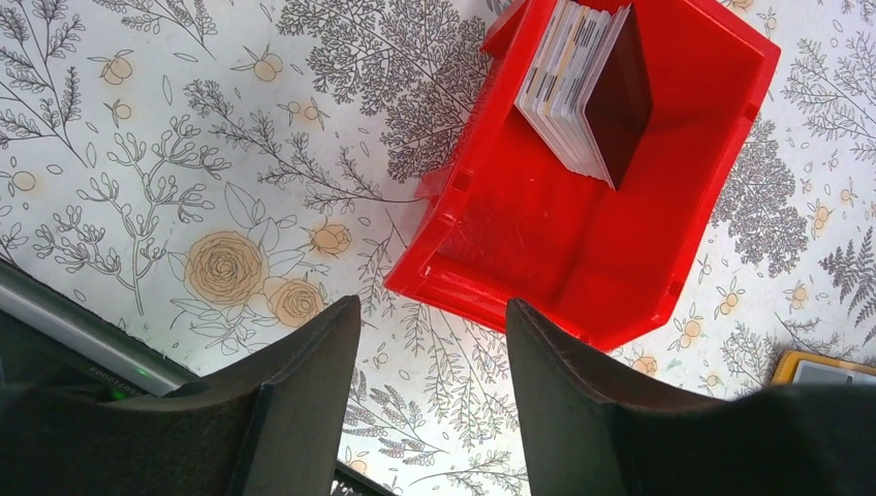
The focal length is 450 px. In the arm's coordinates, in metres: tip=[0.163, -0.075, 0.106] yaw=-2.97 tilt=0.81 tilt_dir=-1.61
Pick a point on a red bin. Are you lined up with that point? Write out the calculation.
Red bin: pixel (530, 233)
Going straight down, the gripper lands at: (407, 281)
Error right in the image ≈ 0.080 m
Error up in the image ≈ 0.020 m
Image right, in the arm's axes = (cos(yaw), sin(yaw)) = (cos(-2.97), sin(-2.97)) = (-0.985, -0.171)
Image up, in the arm's axes = (-sin(yaw), cos(yaw)) = (0.171, -0.985)
Move = error right × image right + error up × image up = 0.080 × (-0.985, -0.171) + 0.020 × (0.171, -0.985) = (-0.075, -0.033) m
Target = tip + move = (0.163, -0.075) + (-0.075, -0.033) = (0.088, -0.108) m
Length of the move = √((-0.075)² + (-0.033)²) = 0.082 m
Lined up (within 0.02 m)? 0.082 ≥ 0.02, so no
